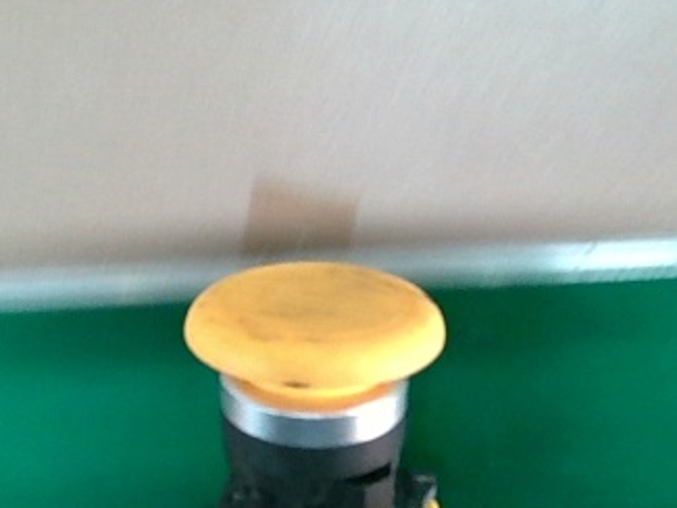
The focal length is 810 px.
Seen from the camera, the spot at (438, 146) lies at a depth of 21 centimeters.
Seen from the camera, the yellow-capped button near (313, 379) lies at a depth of 12 centimeters.
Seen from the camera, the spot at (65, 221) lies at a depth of 23 centimeters.
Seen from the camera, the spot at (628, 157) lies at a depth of 21 centimeters.
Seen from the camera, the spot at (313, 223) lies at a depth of 22 centimeters.
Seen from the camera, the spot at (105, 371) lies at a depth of 21 centimeters.
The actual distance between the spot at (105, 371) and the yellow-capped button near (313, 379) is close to 11 centimeters.
